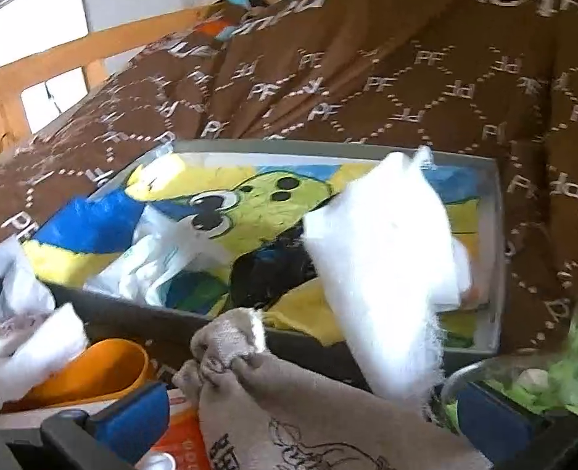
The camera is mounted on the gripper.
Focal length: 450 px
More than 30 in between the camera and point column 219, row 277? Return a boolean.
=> False
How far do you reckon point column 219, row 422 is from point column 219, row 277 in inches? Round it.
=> 6 in
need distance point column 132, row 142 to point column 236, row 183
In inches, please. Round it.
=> 6 in
